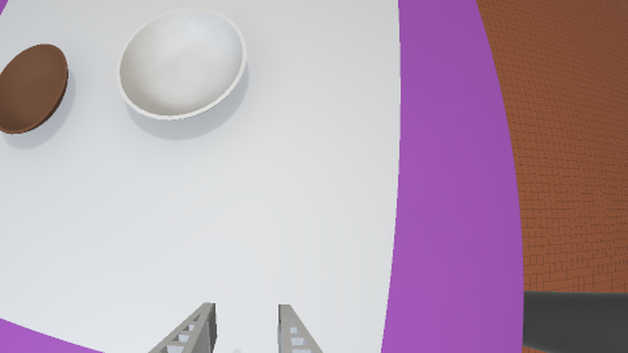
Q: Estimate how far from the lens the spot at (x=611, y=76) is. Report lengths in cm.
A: 121.2cm
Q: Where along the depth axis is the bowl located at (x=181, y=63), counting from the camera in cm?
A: 27.3cm
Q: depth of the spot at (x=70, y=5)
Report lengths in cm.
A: 28.5cm
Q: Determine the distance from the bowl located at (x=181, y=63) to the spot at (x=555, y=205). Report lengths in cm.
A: 117.3cm
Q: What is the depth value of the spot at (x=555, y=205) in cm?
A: 102.0cm
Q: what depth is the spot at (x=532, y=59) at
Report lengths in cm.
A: 115.7cm
